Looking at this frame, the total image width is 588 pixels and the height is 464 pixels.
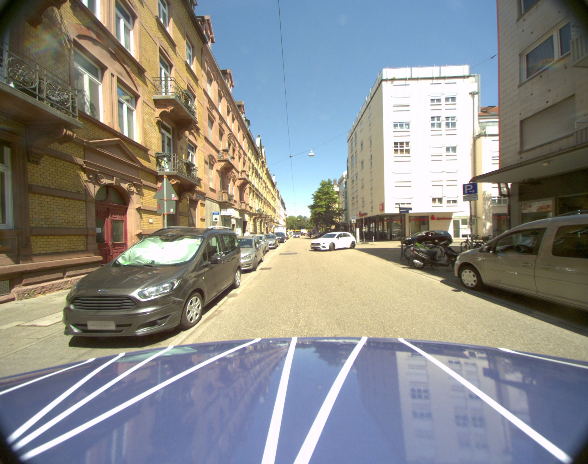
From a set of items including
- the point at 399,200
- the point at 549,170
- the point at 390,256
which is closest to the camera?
the point at 549,170

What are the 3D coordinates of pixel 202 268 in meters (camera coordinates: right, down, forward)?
(-1.62, 0.59, 3.61)

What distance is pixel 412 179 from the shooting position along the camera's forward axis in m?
22.1

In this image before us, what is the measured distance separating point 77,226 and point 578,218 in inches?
694

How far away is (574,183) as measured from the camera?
7199 millimetres

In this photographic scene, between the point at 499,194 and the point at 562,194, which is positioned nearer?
the point at 562,194

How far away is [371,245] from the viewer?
21.6 m

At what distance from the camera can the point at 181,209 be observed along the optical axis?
11.9 m

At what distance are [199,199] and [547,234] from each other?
50.5ft

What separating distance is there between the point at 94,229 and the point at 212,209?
9.12 m

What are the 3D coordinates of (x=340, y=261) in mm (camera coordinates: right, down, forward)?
(2388, 1446, 10907)

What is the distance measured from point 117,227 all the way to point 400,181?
23.6 metres

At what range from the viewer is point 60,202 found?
5783 mm

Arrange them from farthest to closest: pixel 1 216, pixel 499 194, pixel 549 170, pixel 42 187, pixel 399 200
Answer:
pixel 499 194, pixel 399 200, pixel 549 170, pixel 42 187, pixel 1 216

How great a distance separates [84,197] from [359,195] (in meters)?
30.5

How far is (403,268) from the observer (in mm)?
8938

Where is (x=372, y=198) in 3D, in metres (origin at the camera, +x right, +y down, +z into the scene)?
(9.92, -4.64, 26.39)

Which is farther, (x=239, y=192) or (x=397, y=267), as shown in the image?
(x=239, y=192)

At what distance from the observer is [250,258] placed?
26.5ft

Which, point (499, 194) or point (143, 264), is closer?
point (143, 264)

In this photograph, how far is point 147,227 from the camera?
914cm

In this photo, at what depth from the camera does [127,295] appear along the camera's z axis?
2619 millimetres

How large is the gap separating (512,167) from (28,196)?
16426 millimetres
